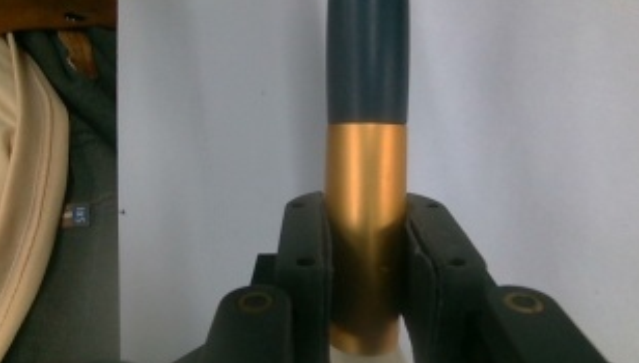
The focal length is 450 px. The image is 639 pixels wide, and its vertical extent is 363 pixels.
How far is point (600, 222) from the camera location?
0.528 feet

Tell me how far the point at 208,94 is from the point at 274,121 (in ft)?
0.106

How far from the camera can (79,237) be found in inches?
10.03

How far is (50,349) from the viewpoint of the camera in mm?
231

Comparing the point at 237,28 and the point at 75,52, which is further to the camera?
the point at 75,52

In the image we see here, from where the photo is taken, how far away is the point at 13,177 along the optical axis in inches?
9.25

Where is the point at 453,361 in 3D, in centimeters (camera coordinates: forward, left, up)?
(6.8, -2.0, -2.8)

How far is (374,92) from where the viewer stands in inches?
2.97

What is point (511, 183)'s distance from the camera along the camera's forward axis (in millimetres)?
168

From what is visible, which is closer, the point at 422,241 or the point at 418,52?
the point at 422,241

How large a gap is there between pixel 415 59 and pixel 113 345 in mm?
197

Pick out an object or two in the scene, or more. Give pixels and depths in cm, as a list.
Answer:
- gold ferrule (366, 193): 7.6 cm

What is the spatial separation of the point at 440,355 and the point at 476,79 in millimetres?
137

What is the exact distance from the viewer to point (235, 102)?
192 mm

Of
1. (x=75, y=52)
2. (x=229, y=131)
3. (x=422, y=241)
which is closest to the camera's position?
(x=422, y=241)

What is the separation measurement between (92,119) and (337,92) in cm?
24.8

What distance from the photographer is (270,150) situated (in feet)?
0.607

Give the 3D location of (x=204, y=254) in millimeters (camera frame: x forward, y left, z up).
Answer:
(181, 46, -29)
